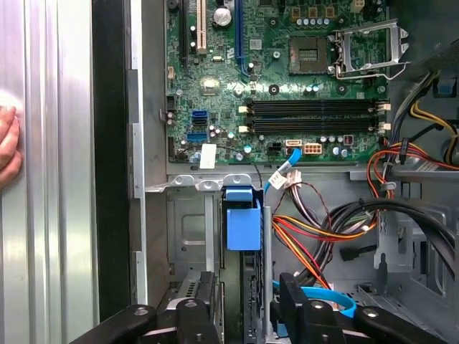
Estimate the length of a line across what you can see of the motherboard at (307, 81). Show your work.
Real size ≈ 24.1 cm
Edge pixels: (167, 81), (386, 81)
Size in the image = 386 − 167 = 219 px
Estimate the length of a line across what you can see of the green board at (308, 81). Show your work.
Real size ≈ 24.0 cm
Edge pixels: (167, 81), (385, 81)
Size in the image = 385 − 167 = 218 px
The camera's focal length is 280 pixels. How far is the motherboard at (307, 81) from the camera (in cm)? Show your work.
Distance from the camera = focal length × real size ÷ size in the image = 280 × 24.1 ÷ 219 = 30.8 cm
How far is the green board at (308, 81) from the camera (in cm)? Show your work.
Distance from the camera = focal length × real size ÷ size in the image = 280 × 24.0 ÷ 218 = 30.8 cm
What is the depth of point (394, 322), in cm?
9.7
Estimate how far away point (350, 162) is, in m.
0.32
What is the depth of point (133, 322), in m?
0.10
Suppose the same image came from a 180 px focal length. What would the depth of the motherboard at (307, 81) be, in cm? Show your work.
Distance from the camera = focal length × real size ÷ size in the image = 180 × 24.1 ÷ 219 = 19.8 cm
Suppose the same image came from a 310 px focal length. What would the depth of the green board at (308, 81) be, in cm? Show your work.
Distance from the camera = focal length × real size ÷ size in the image = 310 × 24.0 ÷ 218 = 34.1 cm
